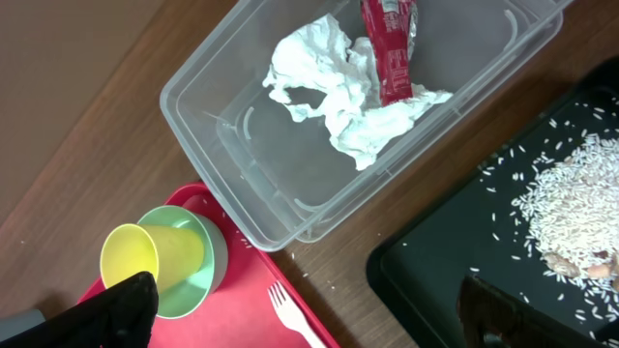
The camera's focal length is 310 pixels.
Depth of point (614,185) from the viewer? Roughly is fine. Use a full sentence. The z-distance from the camera to point (614,185) is 10 in.
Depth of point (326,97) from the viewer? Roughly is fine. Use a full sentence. The z-distance from the camera to point (326,97) is 12 in.
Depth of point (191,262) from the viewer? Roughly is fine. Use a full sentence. The z-distance from the camera to point (191,262) is 13 in.
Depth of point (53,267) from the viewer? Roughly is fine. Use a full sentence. The z-distance from the camera to point (53,267) is 18 in.
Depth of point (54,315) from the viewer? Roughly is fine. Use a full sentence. The z-distance from the camera to point (54,315) is 18 in.
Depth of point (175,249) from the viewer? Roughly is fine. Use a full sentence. The z-distance from the camera to point (175,249) is 12 in.
